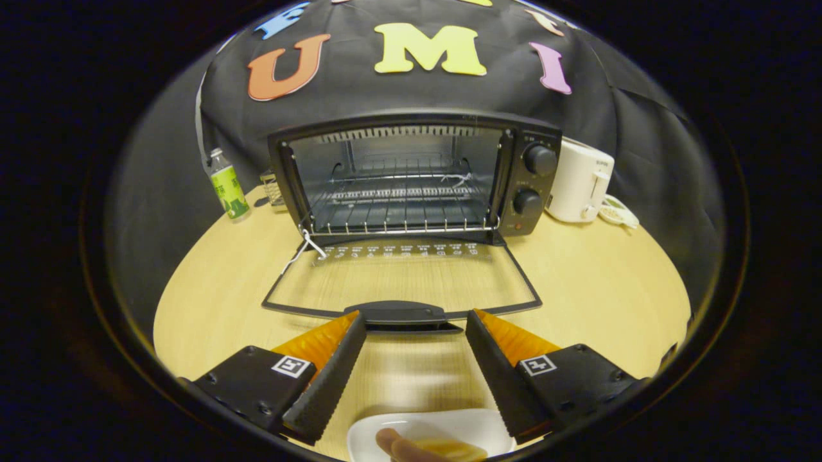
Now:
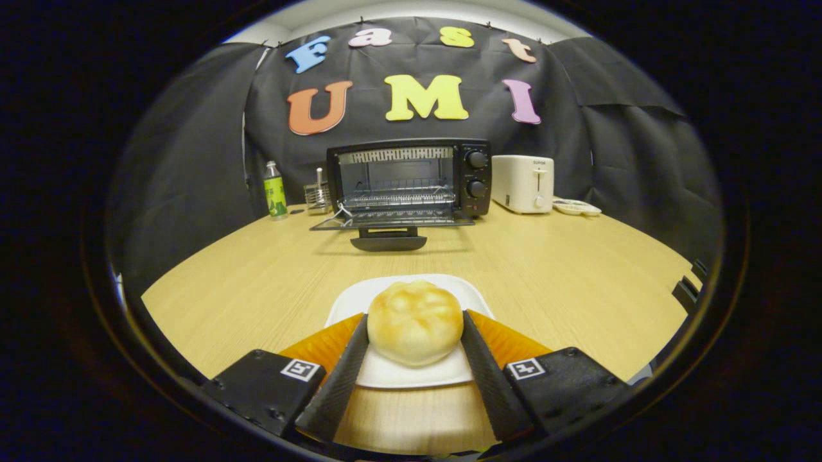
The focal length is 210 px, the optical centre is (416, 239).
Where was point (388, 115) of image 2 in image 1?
[378, 67]
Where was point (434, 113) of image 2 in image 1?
[441, 65]
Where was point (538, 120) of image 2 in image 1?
[568, 91]
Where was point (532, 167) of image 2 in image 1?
[593, 168]
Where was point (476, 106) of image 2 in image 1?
[495, 63]
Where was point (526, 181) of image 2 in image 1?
[580, 185]
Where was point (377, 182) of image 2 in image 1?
[364, 164]
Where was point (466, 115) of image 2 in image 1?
[484, 72]
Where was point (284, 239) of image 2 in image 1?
[244, 275]
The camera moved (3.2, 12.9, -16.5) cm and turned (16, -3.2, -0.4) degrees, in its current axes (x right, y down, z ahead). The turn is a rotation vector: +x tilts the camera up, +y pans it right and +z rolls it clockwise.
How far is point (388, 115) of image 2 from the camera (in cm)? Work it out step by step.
In image 1: (378, 67)
Lens distortion: too large to triangulate
Estimated depth ≈ 69.9 cm
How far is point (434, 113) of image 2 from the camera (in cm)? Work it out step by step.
In image 1: (441, 65)
Lens distortion: too large to triangulate
Estimated depth ≈ 70.3 cm
